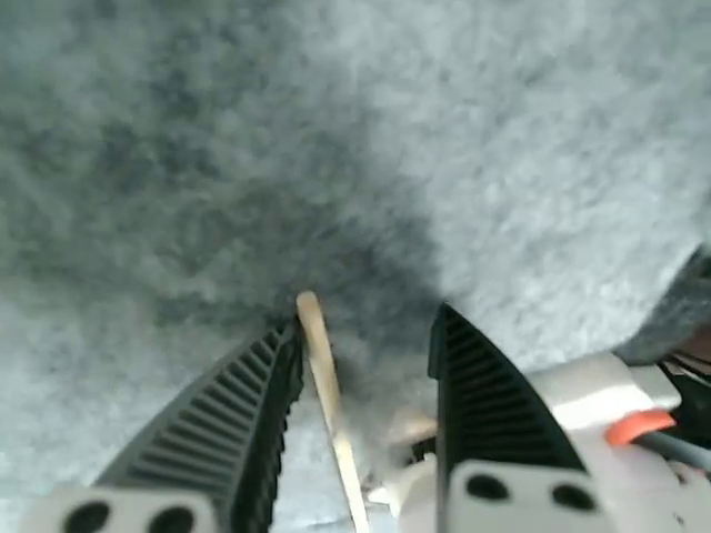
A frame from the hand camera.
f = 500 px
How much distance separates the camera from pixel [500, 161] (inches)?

Approx. 3.8 in.

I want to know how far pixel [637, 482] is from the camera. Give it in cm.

Approx. 16.4 cm.

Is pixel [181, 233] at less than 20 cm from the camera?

Yes.

